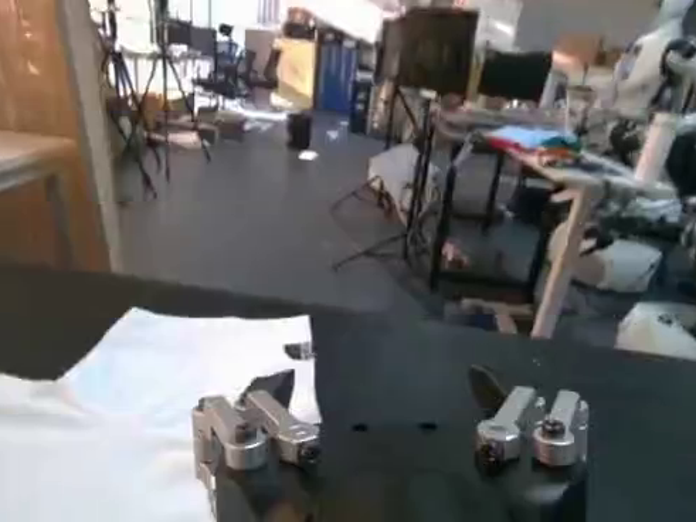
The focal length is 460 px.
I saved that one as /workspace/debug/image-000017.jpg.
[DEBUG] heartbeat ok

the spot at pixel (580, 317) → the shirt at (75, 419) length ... 2.50 meters
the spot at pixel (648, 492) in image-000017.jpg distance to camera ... 0.32 meters
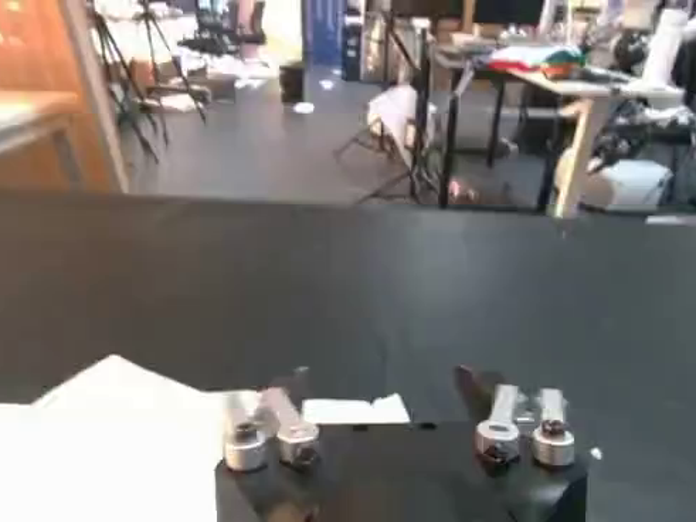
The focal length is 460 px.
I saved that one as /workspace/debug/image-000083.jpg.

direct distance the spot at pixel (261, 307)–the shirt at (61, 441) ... 0.15 meters
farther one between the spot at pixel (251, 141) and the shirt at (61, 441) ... The spot at pixel (251, 141)
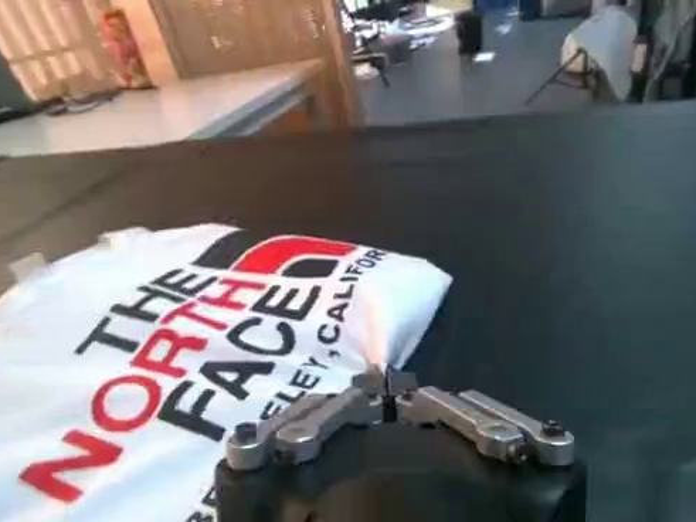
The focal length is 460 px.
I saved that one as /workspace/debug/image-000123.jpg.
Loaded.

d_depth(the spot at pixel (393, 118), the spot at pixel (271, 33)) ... 2.02 meters
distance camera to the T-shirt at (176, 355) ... 0.24 meters
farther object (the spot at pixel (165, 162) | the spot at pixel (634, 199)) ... The spot at pixel (165, 162)
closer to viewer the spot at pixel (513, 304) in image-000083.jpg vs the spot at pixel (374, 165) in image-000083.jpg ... The spot at pixel (513, 304) in image-000083.jpg
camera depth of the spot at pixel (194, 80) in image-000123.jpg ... 1.36 meters
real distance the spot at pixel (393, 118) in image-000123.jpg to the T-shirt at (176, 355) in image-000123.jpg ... 3.41 meters
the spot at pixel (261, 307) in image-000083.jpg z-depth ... 0.36 meters
